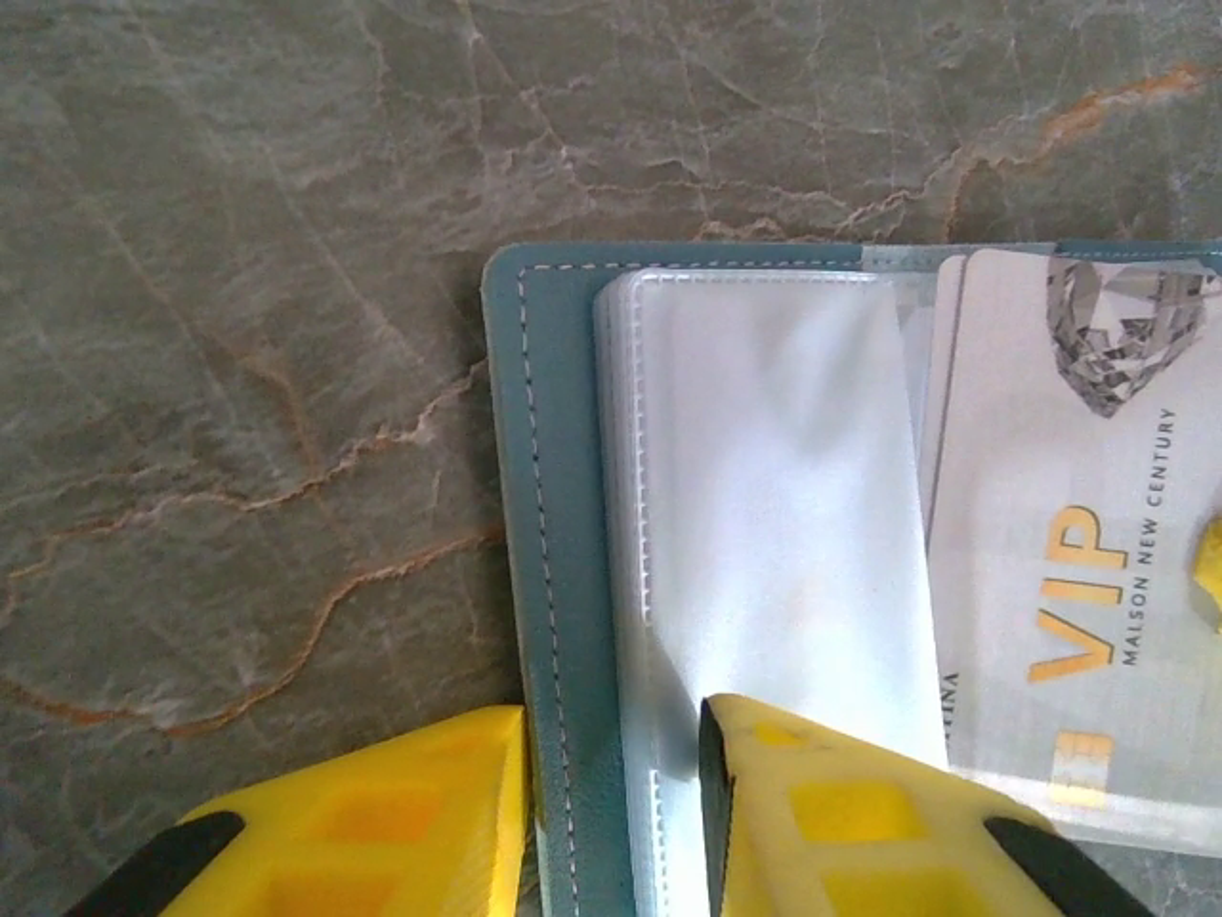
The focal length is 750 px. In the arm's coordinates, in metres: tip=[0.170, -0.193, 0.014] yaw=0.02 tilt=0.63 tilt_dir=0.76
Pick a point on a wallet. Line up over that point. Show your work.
Wallet: at (554, 572)
Spot straight below the gripper: (611, 738)
Offset right in the picture ~ -0.007 m
Offset up in the picture ~ 0.021 m
Picture right, in the arm's axes = (cos(yaw), sin(yaw)) = (cos(0.02), sin(0.02)) = (1.000, 0.020)
Picture up, in the arm's axes = (-sin(yaw), cos(yaw)) = (-0.020, 1.000)
Move = offset right * picture right + offset up * picture up = -0.007 * (1.000, 0.020) + 0.021 * (-0.020, 1.000) = (-0.007, 0.021) m
New position = tip + move = (0.170, -0.193) + (-0.007, 0.021) = (0.163, -0.172) m
Length of the move = sqrt((-0.007)**2 + 0.021**2) = 0.022 m
Lined up before the move (within 0.02 m)? 0.022 >= 0.02, so no
